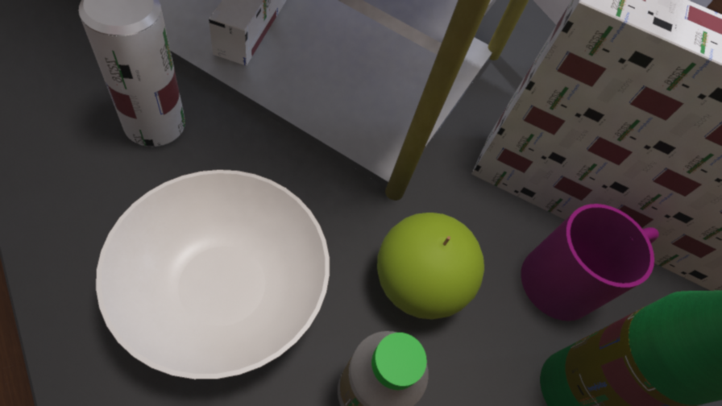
| distance from the bowl at (x=213, y=274) to the mug at (x=599, y=250) | 324 millimetres |
| distance the spot at pixel (x=197, y=196) to the bottle at (x=384, y=372) | 210 millimetres |
| the spot at pixel (x=234, y=31) to the can at (x=136, y=67) dist | 128 millimetres |
| farther of the mug at (x=599, y=250) and the can at (x=136, y=67) | the mug |
| more distant of the bottle at (x=384, y=372) / the bowl at (x=213, y=274) | the bowl |
| deeper of the spot at pixel (x=396, y=105) and the spot at pixel (x=598, y=187) | the spot at pixel (x=396, y=105) |
